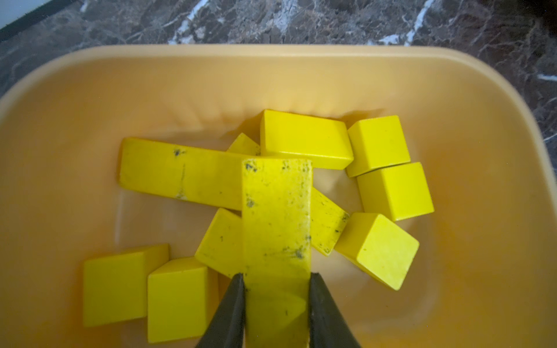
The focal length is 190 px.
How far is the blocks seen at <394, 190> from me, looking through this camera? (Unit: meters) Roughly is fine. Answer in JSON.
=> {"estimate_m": 0.12}
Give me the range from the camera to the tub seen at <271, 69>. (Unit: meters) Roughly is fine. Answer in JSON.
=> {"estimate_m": 0.09}
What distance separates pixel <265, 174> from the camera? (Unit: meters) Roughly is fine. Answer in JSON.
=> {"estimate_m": 0.08}
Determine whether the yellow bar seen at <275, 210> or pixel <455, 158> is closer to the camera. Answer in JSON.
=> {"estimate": "yellow bar seen at <275, 210>"}
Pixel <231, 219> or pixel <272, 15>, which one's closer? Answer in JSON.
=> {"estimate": "pixel <231, 219>"}
